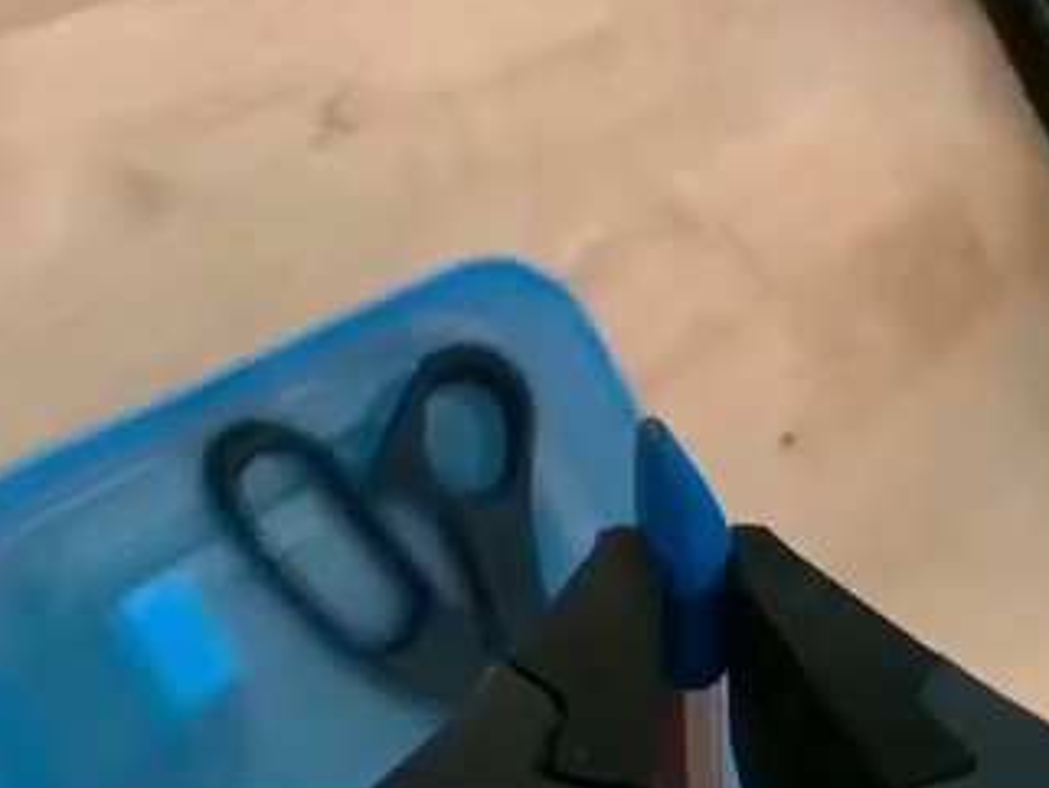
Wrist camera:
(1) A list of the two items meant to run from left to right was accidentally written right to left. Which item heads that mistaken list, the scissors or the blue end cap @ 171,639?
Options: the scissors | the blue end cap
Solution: the scissors
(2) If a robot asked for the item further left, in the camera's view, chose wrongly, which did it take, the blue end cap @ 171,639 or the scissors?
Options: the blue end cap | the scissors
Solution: the scissors
